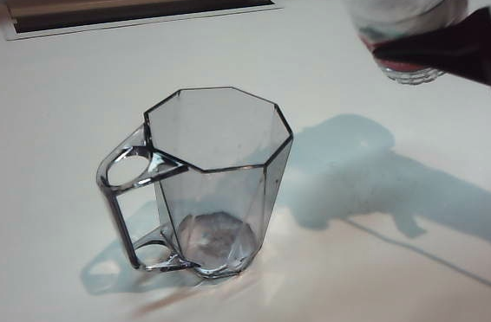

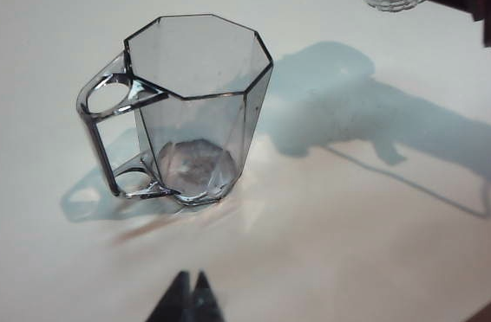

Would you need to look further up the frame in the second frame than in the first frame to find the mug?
Yes

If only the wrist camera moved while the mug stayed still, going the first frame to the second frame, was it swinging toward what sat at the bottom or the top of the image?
The bottom

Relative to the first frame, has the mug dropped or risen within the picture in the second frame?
Risen

